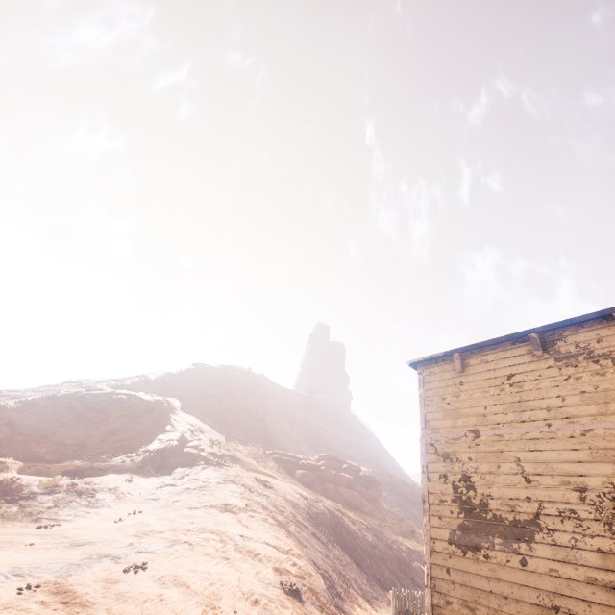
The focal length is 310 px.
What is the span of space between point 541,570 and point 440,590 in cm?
198

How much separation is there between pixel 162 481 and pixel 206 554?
10186mm

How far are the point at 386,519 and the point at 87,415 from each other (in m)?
29.5

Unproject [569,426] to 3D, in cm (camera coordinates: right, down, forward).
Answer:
(498, 226, 584)

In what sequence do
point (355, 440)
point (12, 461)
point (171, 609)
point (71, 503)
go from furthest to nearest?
point (355, 440) > point (12, 461) > point (71, 503) > point (171, 609)

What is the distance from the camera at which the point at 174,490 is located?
17.9 meters

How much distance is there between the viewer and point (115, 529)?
12.5m

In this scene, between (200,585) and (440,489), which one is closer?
(440,489)

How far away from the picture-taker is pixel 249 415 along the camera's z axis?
139ft

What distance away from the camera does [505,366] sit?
23.8ft

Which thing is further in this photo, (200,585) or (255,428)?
(255,428)

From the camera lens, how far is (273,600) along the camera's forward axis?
30.9ft

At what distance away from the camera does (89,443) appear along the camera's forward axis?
24.4m

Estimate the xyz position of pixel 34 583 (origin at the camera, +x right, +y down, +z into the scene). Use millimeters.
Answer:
(-6762, 6833, 7605)

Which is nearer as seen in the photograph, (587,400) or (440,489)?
(587,400)

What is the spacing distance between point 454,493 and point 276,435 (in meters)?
41.3

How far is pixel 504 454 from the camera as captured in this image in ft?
21.1

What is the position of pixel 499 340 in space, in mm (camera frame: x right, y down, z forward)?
(4644, 803, 7449)

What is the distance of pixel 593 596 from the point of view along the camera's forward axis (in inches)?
183

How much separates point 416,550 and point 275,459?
14468mm

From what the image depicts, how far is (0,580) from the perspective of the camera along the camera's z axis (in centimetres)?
748

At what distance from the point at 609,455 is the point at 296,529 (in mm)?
15147

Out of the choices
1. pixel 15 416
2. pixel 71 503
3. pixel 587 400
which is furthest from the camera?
pixel 15 416
